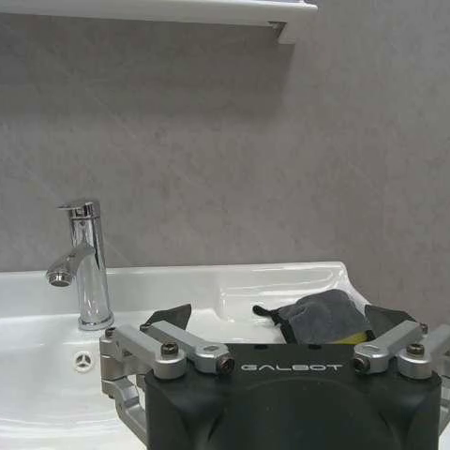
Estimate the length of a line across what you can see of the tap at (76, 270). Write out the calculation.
Actual size ≈ 18.8 cm
Edges: (68, 202), (83, 329)
Size in pixels = sqrt((83 - 68)^2 + (329 - 202)^2) = 128 px
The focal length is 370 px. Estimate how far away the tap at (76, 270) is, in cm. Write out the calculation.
Depth = focal length * actual size / size in pixels = 370 * 18.8 / 128 = 54.3 cm
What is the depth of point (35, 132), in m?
0.56
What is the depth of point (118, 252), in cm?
60.0
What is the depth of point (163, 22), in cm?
55.2
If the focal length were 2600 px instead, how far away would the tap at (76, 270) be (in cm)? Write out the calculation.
Depth = focal length * actual size / size in pixels = 2600 * 18.8 / 128 = 381.9 cm
